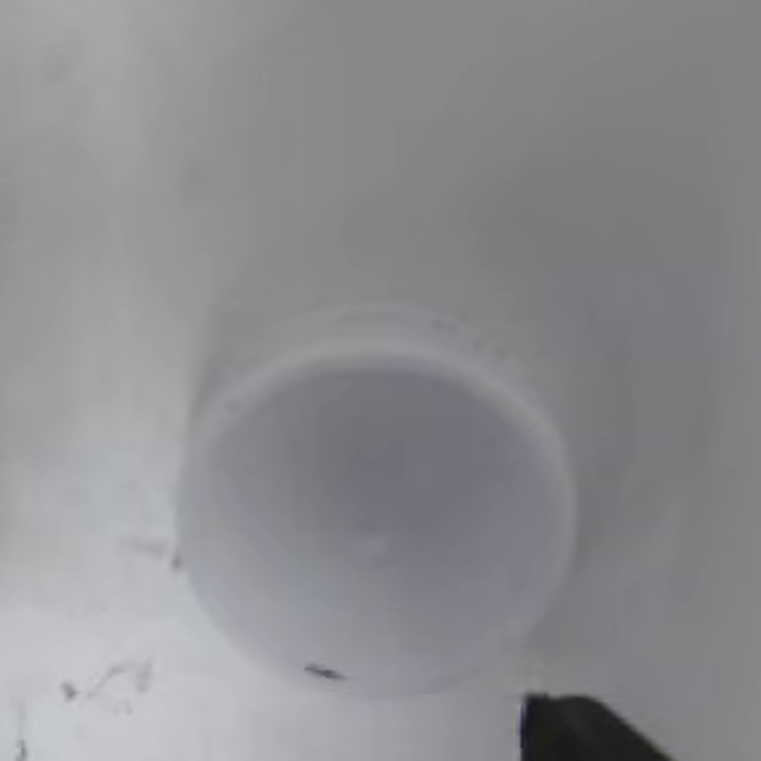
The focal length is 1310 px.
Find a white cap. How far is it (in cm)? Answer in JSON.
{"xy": [377, 511], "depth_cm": 12.8}
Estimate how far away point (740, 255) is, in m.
0.12
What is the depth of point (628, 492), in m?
0.13
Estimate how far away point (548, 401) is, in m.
0.13
